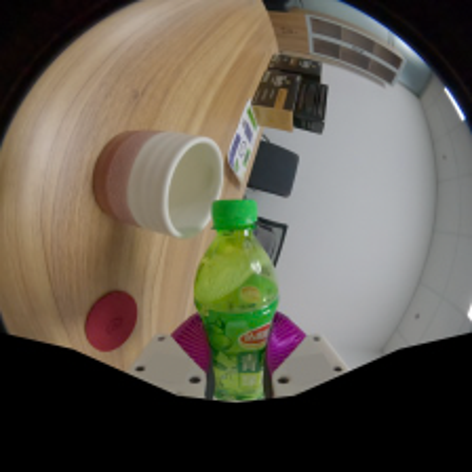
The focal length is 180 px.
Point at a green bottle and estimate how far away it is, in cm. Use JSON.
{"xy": [237, 300], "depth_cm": 9.2}
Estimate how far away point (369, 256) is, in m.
1.287
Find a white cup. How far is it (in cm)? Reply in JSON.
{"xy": [165, 180], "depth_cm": 8.7}
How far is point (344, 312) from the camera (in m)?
1.370
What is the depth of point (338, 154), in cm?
130.8
